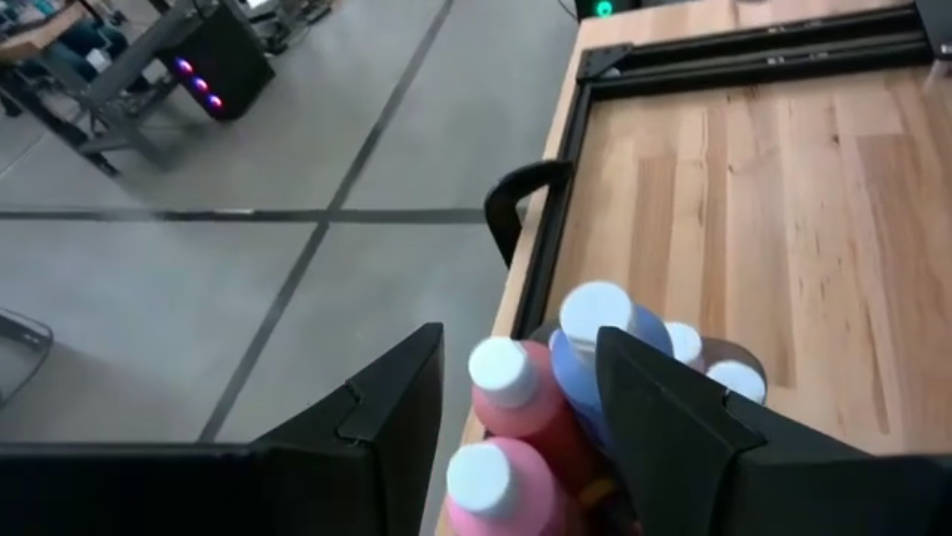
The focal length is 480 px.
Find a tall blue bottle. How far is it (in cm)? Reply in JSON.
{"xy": [597, 304], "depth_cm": 17.9}
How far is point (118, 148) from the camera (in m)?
2.85
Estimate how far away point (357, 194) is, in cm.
207.0
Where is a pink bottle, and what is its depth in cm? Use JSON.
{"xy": [507, 499], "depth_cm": 18.5}
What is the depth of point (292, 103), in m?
2.81
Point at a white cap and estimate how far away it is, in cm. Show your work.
Position in the image: (503, 374)
Endpoints: (478, 344), (530, 400)
Size in pixels = sqrt((530 - 478)^2 + (400 - 344)^2) = 76 px
Actual size ≈ 3.5 cm
Distance = focal length * actual size / size in pixels = 480 * 3.5 / 76 = 22.1 cm
